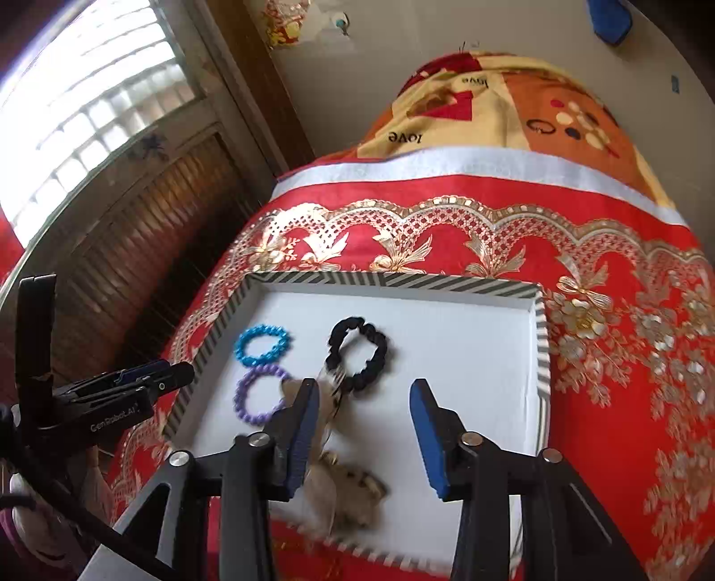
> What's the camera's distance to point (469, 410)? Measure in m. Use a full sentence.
From the viewpoint of this photo, point (469, 410) is 0.195 m away.
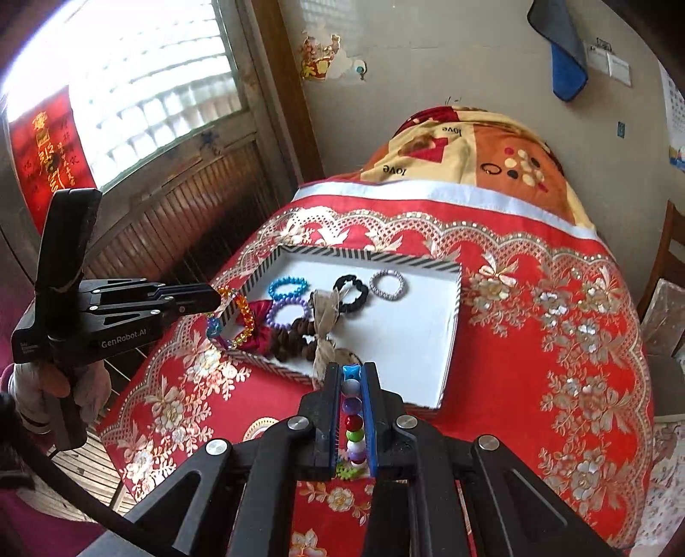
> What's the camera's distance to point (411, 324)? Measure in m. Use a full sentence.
From the viewpoint of this photo, point (411, 324) is 0.353 m away.
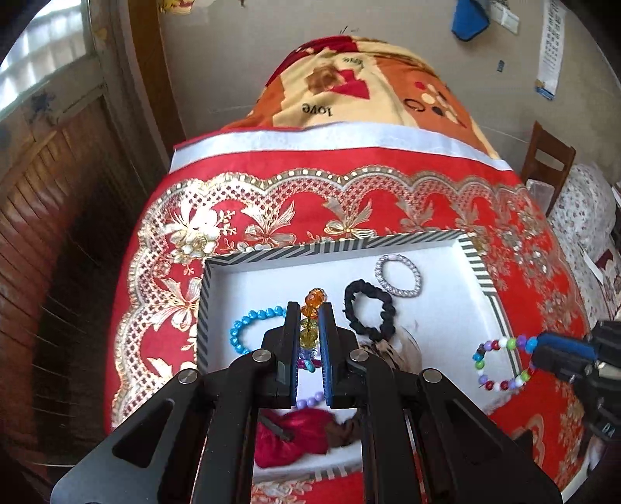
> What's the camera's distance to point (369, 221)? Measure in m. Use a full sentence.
From the viewpoint of this photo, point (369, 221) is 0.324 m away.
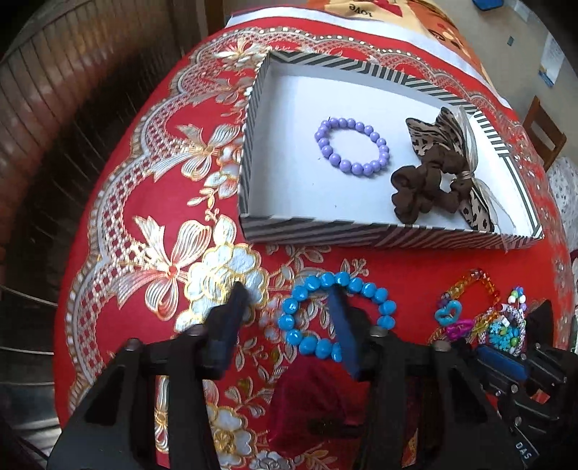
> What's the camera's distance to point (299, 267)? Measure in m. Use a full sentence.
From the viewpoint of this photo, point (299, 267) is 0.137 m away.
